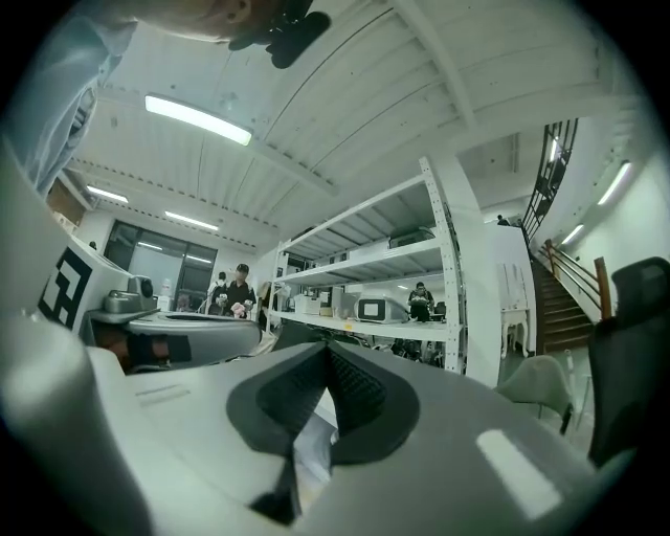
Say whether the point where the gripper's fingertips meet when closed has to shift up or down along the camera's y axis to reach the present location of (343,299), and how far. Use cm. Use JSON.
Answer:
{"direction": "down", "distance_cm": 26.0}

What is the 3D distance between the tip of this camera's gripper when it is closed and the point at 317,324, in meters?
1.123

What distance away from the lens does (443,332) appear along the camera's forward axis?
550 mm

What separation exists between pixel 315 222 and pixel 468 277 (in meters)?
2.562

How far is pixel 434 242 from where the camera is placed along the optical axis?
665 mm

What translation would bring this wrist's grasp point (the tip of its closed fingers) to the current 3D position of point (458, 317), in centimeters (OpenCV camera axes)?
(51.4, 16.0, 41.7)

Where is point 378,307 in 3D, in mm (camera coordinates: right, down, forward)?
(300, 277, 997)

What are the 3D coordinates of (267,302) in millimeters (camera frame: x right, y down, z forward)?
(-2089, 1178, 4759)

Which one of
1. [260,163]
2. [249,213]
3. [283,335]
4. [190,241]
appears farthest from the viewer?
[190,241]

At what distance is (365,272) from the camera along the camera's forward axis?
134.9cm

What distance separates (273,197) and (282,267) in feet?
11.003

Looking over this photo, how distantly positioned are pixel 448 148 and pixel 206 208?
13.030ft

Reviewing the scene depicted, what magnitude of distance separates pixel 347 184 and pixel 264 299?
4.160m

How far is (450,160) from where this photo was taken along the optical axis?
1030 mm

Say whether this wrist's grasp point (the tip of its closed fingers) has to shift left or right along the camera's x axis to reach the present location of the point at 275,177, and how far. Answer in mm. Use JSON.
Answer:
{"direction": "left", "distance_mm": 841}

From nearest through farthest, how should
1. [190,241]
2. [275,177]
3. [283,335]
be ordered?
1. [283,335]
2. [275,177]
3. [190,241]

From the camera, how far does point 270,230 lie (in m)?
3.602

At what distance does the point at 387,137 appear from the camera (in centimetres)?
140.7

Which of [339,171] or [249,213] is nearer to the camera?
[339,171]

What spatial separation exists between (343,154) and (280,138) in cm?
78.0

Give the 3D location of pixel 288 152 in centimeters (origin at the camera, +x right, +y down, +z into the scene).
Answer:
(-55.1, -140.3, 167.6)

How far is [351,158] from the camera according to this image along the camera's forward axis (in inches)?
68.68

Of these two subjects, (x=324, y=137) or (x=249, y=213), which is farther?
(x=249, y=213)

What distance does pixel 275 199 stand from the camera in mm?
2613

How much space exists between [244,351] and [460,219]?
4.395 feet

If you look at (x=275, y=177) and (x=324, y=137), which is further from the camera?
(x=275, y=177)

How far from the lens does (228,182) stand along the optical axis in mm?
2131
